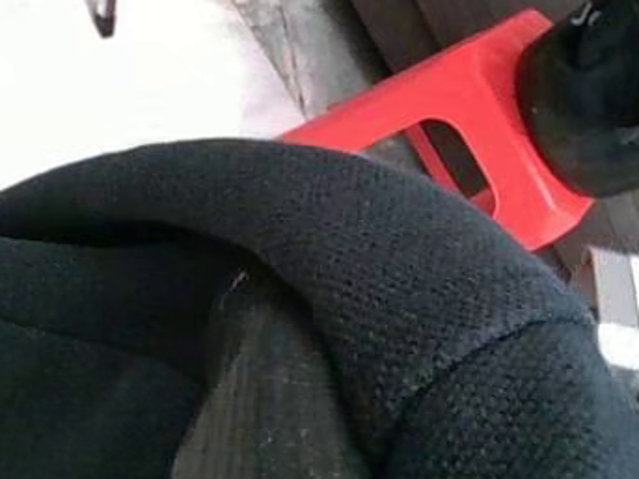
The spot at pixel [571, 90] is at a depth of 81.2 cm.
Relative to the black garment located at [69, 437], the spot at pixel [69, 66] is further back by 86.8 cm.
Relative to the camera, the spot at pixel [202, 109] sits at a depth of 111.5 cm.
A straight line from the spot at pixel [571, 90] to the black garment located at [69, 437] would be 78.2 cm long.
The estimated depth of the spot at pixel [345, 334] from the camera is 6.6 cm.
